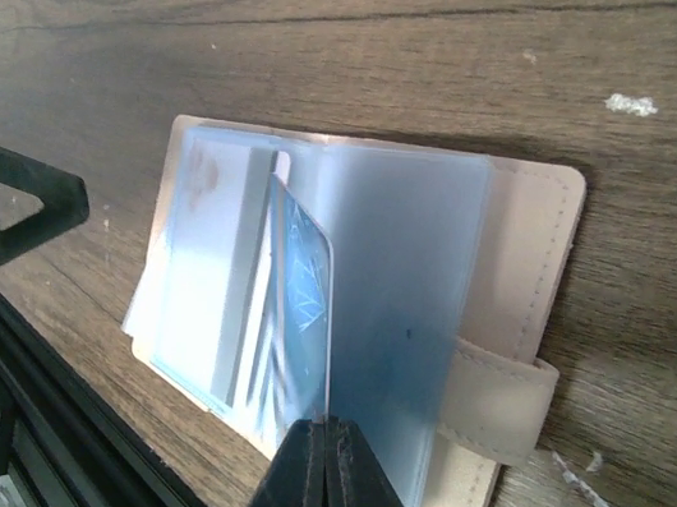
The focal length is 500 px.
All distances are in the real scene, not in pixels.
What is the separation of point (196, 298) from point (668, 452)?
0.143 metres

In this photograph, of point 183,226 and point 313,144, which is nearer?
point 313,144

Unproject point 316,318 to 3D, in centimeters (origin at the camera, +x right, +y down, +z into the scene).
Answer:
(-0.4, 1.2, 9.2)

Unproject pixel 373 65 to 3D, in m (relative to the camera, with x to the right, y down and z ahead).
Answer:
(0.010, -0.055, 0.147)

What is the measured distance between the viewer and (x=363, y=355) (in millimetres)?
129

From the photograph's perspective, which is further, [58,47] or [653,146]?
[58,47]

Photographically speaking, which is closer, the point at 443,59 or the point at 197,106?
the point at 443,59

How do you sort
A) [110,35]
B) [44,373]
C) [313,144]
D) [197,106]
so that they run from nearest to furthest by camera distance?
[313,144]
[197,106]
[110,35]
[44,373]

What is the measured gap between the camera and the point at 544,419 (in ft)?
0.362

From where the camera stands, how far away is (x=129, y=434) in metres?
0.223

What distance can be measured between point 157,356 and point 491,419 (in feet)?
0.444

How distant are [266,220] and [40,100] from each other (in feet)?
0.821

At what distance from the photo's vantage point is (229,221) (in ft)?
0.549

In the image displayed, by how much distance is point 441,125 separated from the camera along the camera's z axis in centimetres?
13.2

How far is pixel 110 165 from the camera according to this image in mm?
247

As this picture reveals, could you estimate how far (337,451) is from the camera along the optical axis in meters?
0.078

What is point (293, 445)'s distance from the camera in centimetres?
7.9

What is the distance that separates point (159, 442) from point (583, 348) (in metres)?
0.171

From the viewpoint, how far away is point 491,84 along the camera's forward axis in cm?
12.4

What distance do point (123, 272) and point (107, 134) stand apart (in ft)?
0.243

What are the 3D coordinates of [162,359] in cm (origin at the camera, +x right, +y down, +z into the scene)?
(-7.0, 4.2, 19.4)

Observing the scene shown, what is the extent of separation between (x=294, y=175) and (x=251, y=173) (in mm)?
20

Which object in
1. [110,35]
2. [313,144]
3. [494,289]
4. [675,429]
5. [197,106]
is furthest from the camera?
[110,35]
